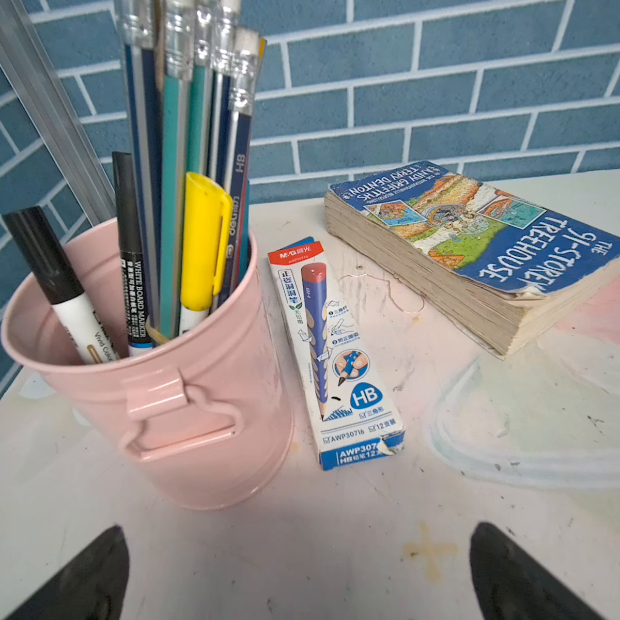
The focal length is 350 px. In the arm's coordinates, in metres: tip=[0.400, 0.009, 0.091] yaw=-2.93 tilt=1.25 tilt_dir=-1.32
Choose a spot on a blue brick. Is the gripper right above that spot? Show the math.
Blue brick: pixel (517, 31)
Spot straight below the gripper: (317, 594)
Gap right in the image ≈ 0.209 m
Gap up in the image ≈ 0.382 m
Image right, in the arm's axes = (cos(yaw), sin(yaw)) = (cos(-2.93), sin(-2.93)) = (-0.978, -0.210)
Image up, in the arm's axes = (-sin(yaw), cos(yaw)) = (0.210, -0.978)
Move = gap right * image right + gap up * image up = 0.209 * (-0.978, -0.210) + 0.382 * (0.210, -0.978) = (-0.124, -0.417) m
New position = tip + move = (0.400, 0.009) + (-0.124, -0.417) = (0.276, -0.408) m
Length of the move = sqrt((-0.124)^2 + (-0.417)^2) = 0.435 m
Lined up (within 0.02 m)? 0.435 >= 0.02, so no
